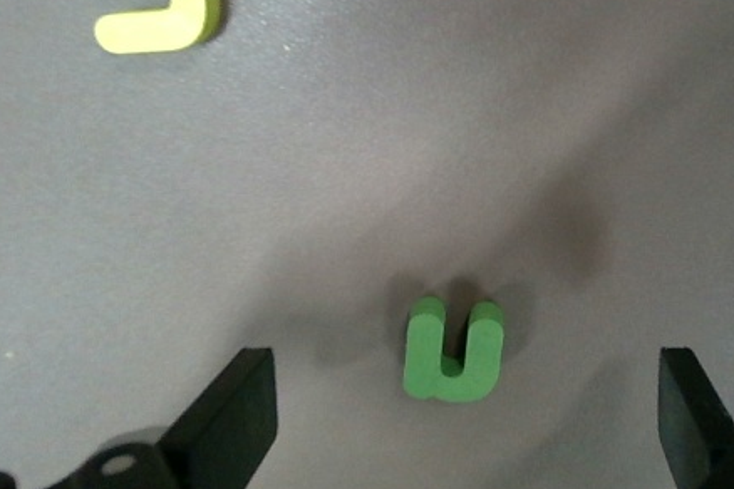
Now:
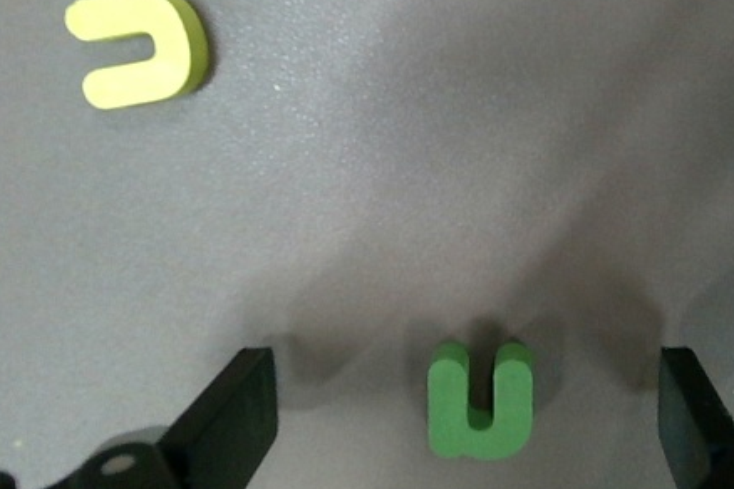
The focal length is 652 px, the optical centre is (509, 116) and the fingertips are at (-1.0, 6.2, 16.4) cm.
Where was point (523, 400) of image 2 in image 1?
[493, 353]
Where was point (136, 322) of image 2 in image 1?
[133, 257]
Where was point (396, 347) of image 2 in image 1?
[379, 296]
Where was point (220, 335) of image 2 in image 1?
[214, 275]
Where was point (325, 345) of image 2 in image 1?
[313, 291]
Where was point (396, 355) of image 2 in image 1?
[378, 304]
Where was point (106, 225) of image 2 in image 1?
[107, 161]
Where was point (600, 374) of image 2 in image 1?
[563, 335]
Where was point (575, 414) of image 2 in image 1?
[536, 368]
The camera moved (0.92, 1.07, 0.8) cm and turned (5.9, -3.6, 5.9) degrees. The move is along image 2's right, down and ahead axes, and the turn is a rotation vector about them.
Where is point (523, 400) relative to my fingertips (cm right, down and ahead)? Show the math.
Match in image 1: (493, 353)
Lens distortion: small
Without the rotation = (493, 353) rotated by (-5.9, 3.6, -5.9) degrees = (563, 431)
Parallax in x = 563 - 523 = 40 px
Pixels from centre = 563 - 509 = 54 px
Depth = (focal length · move right - pixels from centre · move ahead) / parallax = (652 · 0.92 - 54 · 0.8) / 40 = (599.84 - 43.2) / 40 = 556.64 / 40 = 13.9 cm
Right of the camera = (x - centre x) · depth / focal length = (523 - 509) · 13.9 / 652 = 0.3 cm
Down from the camera = (y - centre y) · depth / focal length = (400 - 116) · 13.9 / 652 = 6.1 cm
Offset = (right, down, depth) - fingertips = (0.3, 6.1, 13.9) - (-1.0, 6.2, 16.4) = (1.3, -0.1, -2.5) cm
Between the fingers? maybe
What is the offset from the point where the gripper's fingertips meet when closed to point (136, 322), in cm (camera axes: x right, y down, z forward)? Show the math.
Match in image 1: (133, 257)
Lens distortion: small
Without the rotation = (133, 257) rotated by (-5.9, 3.6, -5.9) degrees = (195, 359)
Parallax in x = 195 - 136 = 59 px
Pixels from centre = 195 - 509 = -314 px
Depth = (focal length · move right - pixels from centre · move ahead) / parallax = (652 · 0.92 - (-314) · 0.8) / 59 = (599.84 - (-251.2)) / 59 = 851.04 / 59 = 14.4 cm
Right of the camera = (x - centre x) · depth / focal length = (136 - 509) · 14.4 / 652 = -8.2 cm
Down from the camera = (y - centre y) · depth / focal length = (322 - 116) · 14.4 / 652 = 4.5 cm
Offset = (right, down, depth) - fingertips = (-8.2, 4.5, 14.4) - (-1.0, 6.2, 16.4) = (-7.2, -1.7, -2.0) cm
Between the fingers? no
